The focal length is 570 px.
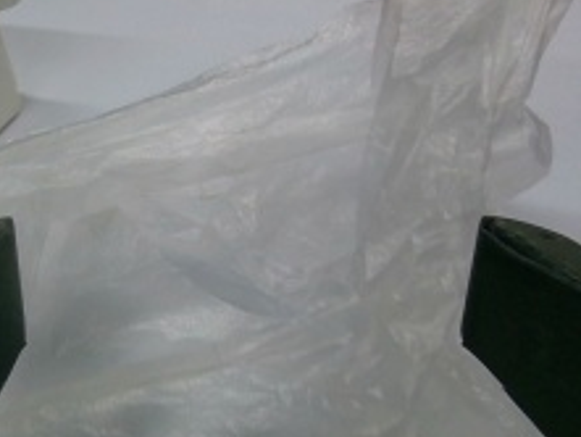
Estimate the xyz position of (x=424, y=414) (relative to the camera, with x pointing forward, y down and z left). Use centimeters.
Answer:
(16.7, 5.6, -3.7)

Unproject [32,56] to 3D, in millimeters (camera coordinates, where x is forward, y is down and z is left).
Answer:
(345, -103, 163)

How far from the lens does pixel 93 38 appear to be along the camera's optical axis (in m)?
0.354

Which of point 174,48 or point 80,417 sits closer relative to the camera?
point 80,417

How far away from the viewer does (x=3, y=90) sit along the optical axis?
11.09 inches

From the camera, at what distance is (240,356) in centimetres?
17.6

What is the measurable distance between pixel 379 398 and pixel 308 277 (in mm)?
49

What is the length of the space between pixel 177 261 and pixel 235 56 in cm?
16.1

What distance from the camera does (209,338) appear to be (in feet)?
0.601

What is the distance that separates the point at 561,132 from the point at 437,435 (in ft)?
0.515

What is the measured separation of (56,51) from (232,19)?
0.113 meters

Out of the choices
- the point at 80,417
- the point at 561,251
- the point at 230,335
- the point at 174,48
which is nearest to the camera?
the point at 561,251

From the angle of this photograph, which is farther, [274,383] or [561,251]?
[274,383]

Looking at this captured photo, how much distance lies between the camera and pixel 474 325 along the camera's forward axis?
0.100 meters

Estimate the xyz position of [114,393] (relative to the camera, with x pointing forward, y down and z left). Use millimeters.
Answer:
(167, 53, 54)

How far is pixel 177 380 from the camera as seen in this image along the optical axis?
0.556ft

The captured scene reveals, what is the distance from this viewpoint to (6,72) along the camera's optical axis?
0.281 m

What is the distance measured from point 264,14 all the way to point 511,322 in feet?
0.999

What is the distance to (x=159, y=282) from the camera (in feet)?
0.653

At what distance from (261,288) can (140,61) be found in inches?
7.59

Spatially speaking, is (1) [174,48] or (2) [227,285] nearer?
(2) [227,285]

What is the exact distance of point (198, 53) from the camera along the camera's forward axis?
1.083ft

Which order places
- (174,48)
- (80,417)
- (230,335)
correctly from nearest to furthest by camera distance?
1. (80,417)
2. (230,335)
3. (174,48)
